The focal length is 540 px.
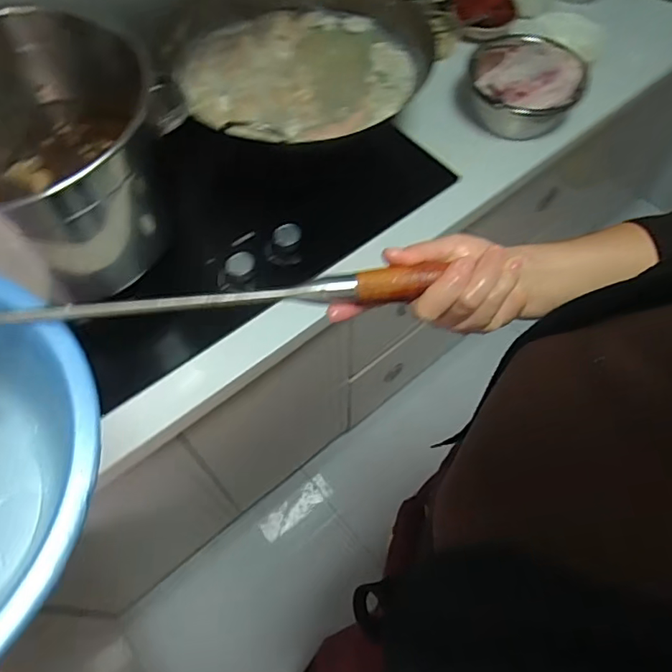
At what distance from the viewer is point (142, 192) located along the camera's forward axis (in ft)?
2.602

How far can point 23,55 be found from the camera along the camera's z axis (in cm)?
71.8

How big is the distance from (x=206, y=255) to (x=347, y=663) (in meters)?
0.664

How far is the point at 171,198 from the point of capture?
2.683 ft

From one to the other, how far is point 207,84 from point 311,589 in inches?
48.21

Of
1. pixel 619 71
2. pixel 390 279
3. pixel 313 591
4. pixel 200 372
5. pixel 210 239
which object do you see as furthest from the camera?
pixel 313 591

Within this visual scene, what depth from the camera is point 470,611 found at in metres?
0.426

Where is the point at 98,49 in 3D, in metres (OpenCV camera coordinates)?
(-0.333, -0.400, 0.755)

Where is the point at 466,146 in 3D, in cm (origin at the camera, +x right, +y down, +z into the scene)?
(23.1, -33.6, 95.8)

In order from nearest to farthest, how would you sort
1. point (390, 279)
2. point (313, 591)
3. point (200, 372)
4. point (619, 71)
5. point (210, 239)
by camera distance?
point (390, 279), point (200, 372), point (210, 239), point (619, 71), point (313, 591)

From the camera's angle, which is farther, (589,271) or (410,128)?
(410,128)

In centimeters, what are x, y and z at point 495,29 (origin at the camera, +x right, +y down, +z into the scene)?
(30.1, -58.1, 102.2)

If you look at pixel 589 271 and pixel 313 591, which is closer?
pixel 589 271

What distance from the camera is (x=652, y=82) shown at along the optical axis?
1053mm

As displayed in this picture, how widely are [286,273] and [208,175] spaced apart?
194mm

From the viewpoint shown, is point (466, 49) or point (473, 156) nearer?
point (473, 156)

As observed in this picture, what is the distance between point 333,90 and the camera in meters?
0.847

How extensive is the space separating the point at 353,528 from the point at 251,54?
1.166m

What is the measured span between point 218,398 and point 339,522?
824 mm

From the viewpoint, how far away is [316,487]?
1493mm

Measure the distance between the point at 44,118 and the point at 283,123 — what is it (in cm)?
34.6

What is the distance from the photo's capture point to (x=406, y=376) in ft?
4.643

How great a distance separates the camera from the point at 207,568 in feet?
4.527
